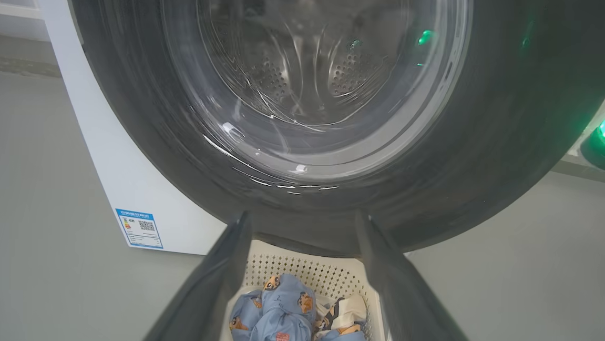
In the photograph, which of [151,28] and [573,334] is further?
[573,334]

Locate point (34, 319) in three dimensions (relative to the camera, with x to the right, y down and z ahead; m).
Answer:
(-0.425, 0.236, 0.398)

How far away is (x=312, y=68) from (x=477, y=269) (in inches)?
24.69

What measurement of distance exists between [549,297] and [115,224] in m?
1.016

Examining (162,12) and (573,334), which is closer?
(162,12)

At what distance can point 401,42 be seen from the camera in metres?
0.297

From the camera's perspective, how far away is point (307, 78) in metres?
0.346

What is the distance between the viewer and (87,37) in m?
0.251

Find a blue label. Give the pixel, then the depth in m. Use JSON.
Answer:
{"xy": [140, 227], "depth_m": 0.470}

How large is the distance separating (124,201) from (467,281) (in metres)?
0.725

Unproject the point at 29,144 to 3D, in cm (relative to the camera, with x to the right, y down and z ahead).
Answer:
(-75.2, -7.1, 70.3)

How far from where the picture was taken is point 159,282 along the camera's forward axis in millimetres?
479

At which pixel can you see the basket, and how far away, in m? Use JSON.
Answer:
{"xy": [313, 268], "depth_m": 0.481}

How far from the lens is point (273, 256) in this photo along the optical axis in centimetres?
47.1

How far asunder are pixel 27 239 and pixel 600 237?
5.178ft

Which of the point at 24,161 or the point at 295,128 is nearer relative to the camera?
the point at 295,128

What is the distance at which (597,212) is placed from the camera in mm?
892

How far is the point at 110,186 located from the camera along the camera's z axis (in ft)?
1.342

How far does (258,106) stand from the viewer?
363mm
